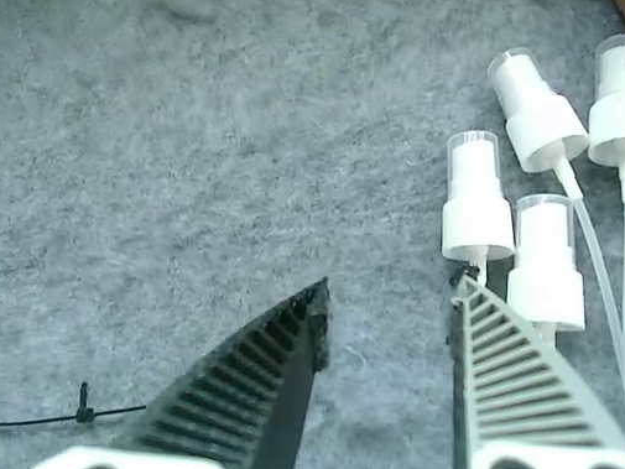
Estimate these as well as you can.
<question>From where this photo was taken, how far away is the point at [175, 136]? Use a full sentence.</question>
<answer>In camera coordinates, the point at [175, 136] has a depth of 0.232 metres.</answer>
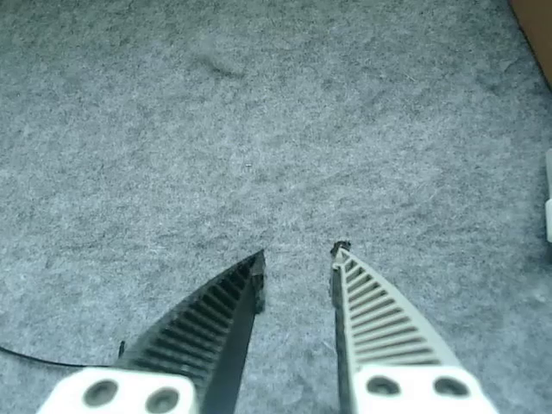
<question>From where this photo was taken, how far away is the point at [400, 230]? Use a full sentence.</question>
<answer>In camera coordinates, the point at [400, 230] has a depth of 0.186 metres.</answer>
